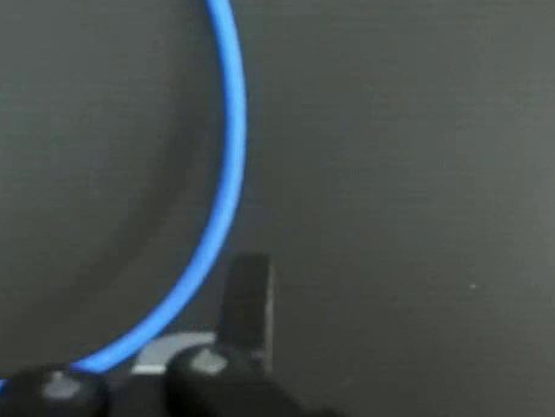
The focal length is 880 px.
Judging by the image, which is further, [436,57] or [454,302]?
[454,302]

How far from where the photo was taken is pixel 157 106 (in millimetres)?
261

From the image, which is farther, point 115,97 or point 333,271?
point 333,271

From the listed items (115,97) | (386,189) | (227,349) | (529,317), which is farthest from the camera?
(529,317)

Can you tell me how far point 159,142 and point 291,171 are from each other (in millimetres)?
41

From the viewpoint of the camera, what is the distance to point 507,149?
0.927 ft

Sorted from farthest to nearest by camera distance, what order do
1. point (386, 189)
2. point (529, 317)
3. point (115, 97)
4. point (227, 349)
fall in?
point (529, 317)
point (386, 189)
point (115, 97)
point (227, 349)

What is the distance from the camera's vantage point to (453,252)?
292 mm

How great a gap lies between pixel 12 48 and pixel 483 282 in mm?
166

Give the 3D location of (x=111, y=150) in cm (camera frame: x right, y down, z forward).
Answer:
(-4.9, -1.7, 26.3)

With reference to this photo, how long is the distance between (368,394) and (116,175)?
115mm

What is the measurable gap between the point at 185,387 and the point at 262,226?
6.44 inches

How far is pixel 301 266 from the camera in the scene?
0.285 m

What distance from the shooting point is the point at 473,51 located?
0.886 feet

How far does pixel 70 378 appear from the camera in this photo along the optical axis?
0.114 metres

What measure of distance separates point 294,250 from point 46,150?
0.082 meters

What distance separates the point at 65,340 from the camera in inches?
11.03

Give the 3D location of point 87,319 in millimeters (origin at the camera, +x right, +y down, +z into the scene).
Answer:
(-59, 35, 279)

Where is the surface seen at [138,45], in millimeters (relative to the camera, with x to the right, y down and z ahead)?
(-40, -47, 254)

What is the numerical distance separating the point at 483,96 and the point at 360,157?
1.70 inches

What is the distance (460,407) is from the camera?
1.026ft

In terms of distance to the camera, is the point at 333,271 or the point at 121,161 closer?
the point at 121,161

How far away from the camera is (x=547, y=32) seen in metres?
0.272
